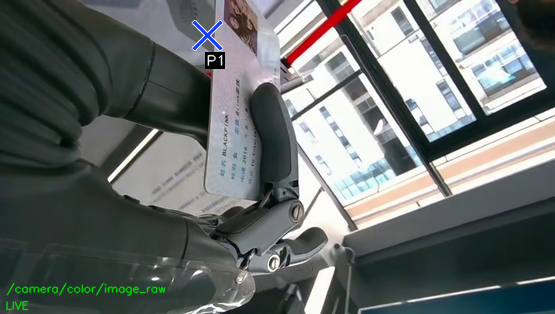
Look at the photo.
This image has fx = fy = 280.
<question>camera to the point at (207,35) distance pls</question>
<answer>1186 mm</answer>
